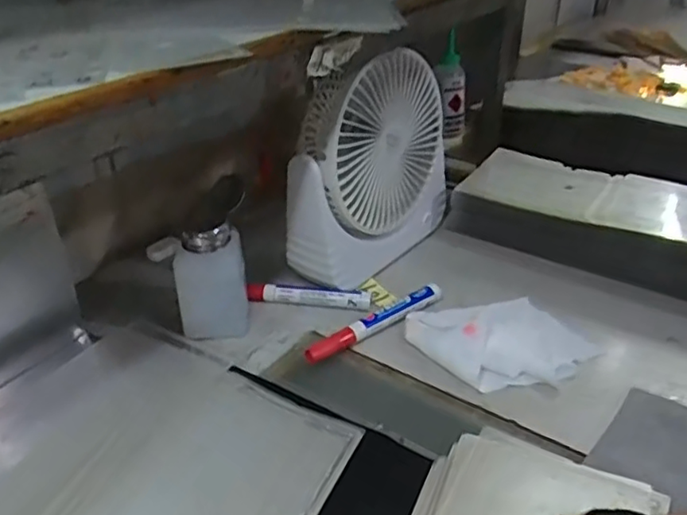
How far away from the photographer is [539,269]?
62.4 centimetres

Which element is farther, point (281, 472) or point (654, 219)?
point (654, 219)

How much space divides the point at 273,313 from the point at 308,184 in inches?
4.93

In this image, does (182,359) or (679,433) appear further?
(182,359)

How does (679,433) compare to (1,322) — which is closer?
(679,433)

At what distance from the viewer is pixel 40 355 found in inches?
20.33

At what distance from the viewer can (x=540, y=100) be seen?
85.1 centimetres

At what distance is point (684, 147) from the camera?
0.659m

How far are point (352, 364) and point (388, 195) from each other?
17.1 cm

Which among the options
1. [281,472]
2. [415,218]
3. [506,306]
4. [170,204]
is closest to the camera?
[281,472]

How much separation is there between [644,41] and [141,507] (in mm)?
1690

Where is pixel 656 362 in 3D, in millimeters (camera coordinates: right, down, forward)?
(251, 85, 502)

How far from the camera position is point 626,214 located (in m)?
0.597

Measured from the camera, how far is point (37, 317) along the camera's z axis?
1.663ft

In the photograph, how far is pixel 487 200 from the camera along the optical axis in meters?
0.640

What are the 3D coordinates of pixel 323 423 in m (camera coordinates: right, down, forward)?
(-0.015, 0.119, 0.448)

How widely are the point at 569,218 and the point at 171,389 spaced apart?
0.398m

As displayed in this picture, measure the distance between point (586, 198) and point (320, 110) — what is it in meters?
0.288

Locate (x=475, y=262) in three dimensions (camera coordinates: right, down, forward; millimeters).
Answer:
(137, 5, 650)

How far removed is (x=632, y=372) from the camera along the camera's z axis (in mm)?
487

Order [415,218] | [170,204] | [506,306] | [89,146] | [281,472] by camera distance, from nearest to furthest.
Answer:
1. [89,146]
2. [281,472]
3. [506,306]
4. [415,218]
5. [170,204]

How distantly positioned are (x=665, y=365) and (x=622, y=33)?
1.335 m

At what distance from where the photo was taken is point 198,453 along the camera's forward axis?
42.2 centimetres
